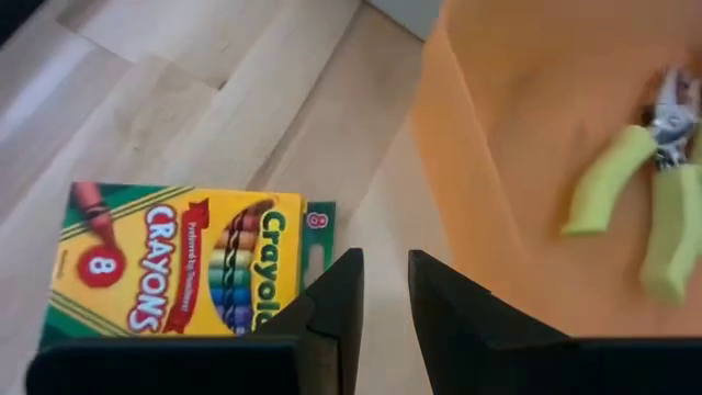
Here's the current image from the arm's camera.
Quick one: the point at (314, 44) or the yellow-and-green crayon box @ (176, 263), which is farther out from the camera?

The point at (314, 44).

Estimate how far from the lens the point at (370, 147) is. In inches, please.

7.1in.

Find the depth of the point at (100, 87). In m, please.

0.169m.

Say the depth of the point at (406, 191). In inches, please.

7.0in.

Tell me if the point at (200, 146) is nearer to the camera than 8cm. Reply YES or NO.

NO.

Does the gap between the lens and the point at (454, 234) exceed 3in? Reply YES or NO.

YES.

